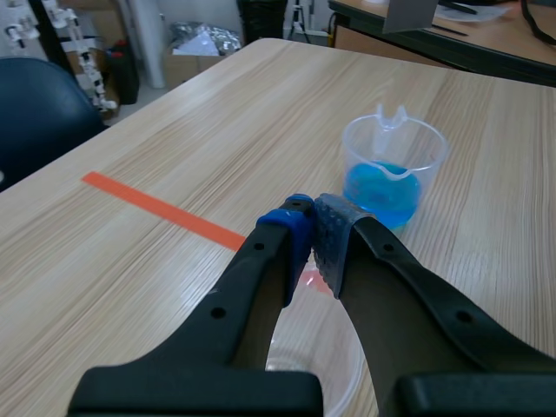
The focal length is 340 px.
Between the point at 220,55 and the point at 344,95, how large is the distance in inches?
67.03

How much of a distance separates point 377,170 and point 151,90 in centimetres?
242.7

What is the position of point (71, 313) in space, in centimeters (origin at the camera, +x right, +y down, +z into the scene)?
(-17.9, 8.4, 28.9)

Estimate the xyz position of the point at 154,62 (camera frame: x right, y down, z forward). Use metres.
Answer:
(-0.847, -1.015, 2.266)

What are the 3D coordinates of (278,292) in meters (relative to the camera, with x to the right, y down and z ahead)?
(-0.001, 0.020, 0.088)

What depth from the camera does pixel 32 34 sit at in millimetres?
1566

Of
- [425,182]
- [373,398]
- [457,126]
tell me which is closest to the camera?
[373,398]

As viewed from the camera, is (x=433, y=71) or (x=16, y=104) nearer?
(x=16, y=104)

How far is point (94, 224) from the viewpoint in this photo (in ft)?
1.197

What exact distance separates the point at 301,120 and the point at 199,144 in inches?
6.29

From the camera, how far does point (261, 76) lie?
2.099ft

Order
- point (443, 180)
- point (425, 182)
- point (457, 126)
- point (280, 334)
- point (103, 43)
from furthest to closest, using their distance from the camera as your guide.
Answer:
1. point (103, 43)
2. point (457, 126)
3. point (443, 180)
4. point (425, 182)
5. point (280, 334)

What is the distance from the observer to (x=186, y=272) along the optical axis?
319mm

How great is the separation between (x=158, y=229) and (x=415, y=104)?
448 mm

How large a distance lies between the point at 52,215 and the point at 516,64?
0.905 meters

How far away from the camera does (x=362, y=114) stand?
1.753 feet

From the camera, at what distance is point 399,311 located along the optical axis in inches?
2.73

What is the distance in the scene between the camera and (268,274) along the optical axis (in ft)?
0.245

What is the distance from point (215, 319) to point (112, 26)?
2.711 metres

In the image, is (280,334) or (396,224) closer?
(280,334)

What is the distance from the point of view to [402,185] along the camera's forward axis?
305 millimetres

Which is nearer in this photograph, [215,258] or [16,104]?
[215,258]

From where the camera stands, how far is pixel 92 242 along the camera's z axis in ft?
1.136
